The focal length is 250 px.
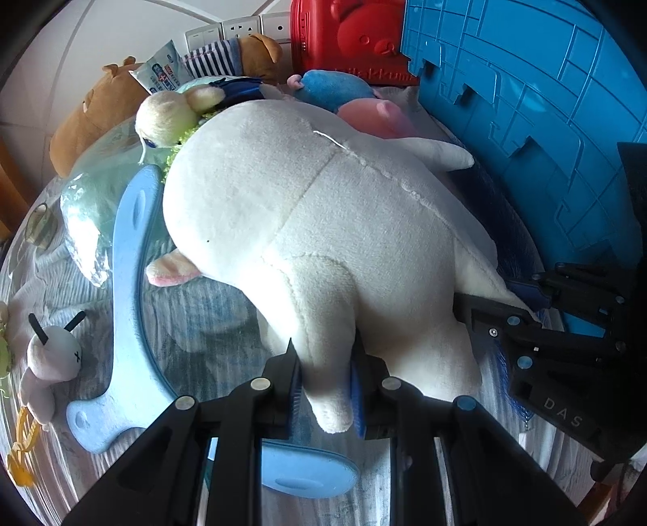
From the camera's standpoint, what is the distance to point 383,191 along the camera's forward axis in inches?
4.35

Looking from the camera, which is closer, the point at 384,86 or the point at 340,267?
the point at 340,267

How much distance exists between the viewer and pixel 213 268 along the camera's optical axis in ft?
0.386

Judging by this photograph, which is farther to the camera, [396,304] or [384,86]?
[384,86]

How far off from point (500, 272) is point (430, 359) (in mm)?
137

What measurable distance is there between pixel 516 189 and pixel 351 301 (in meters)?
0.281

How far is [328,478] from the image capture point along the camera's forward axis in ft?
0.376

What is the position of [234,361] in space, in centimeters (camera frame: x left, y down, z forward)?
(6.4, 6.5, 16.6)

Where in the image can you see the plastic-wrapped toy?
[87,211]

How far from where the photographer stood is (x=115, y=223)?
5.18 inches

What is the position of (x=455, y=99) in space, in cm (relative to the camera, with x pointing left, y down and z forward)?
(-17.6, -23.0, 23.2)

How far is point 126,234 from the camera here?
126 mm

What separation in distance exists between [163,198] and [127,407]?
0.144 m

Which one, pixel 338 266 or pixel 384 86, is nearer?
pixel 338 266

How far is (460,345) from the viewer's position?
0.381ft

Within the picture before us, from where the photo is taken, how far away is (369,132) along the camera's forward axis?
0.199 meters

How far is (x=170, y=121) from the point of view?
10.9 centimetres

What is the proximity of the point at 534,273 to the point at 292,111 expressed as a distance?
0.849ft
